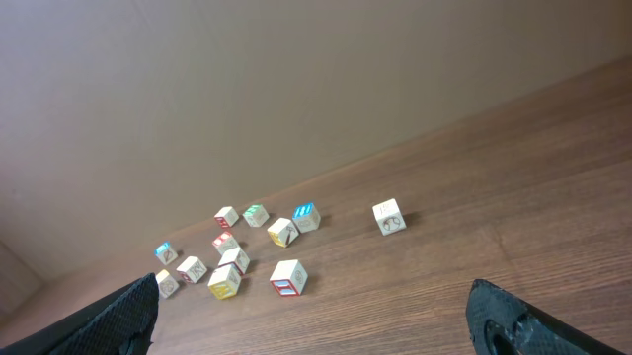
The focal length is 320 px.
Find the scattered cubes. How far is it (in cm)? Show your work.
Location: (287, 276)
Endpoints: (270, 278), (307, 278)
Apparent span = 307 - 270 = 37 px
Real span ≈ 4.5 cm
Depth = focal length × real span / apparent span = 320 × 4.5 / 37 = 38.9 cm
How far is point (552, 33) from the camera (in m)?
0.50
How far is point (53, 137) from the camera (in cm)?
68.0
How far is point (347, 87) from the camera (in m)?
0.57
